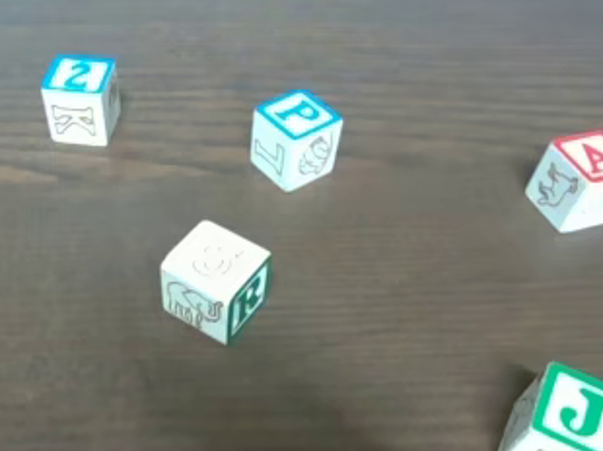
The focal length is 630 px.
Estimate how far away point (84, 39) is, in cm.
36.9
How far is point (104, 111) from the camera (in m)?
0.295
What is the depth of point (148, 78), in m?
0.348
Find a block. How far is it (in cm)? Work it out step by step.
Position in the image: (218, 267)
Edge pixels: (190, 323), (240, 237)
Apparent size = sqrt((240 - 190)**2 + (323 - 237)**2) = 99 px
True size ~ 3.8 cm
Depth = focal length * true size / apparent size = 630 * 3.8 / 99 = 24.2 cm
